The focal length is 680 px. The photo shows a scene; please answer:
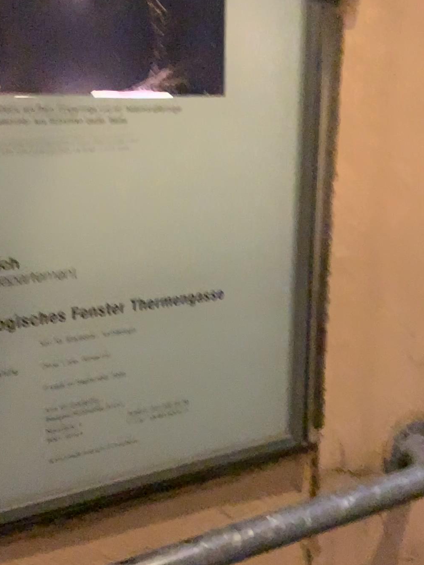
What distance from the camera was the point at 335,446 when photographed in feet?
3.00

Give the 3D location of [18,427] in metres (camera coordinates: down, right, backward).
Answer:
(0.15, -0.20, -0.71)

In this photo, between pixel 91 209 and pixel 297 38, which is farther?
pixel 297 38

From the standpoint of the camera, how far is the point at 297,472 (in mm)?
909

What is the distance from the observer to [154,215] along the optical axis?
0.72 meters

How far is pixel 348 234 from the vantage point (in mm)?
834

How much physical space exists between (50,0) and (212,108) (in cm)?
28

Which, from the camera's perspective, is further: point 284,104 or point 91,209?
point 284,104

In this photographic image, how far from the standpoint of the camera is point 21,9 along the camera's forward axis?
0.83 metres

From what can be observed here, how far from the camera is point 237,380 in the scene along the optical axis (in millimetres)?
816

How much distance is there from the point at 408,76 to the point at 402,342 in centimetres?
35

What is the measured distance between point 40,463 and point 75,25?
1.75 feet

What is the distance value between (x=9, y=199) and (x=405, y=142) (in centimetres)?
48

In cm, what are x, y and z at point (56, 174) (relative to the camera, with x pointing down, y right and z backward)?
(-11, -15, -66)

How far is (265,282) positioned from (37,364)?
0.91 feet

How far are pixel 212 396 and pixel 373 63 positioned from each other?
433 mm

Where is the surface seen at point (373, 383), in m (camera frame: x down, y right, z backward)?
(0.14, 0.22, -0.92)

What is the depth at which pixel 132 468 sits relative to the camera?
78 cm

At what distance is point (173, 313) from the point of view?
755 mm

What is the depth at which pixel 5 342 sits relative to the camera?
26.8 inches
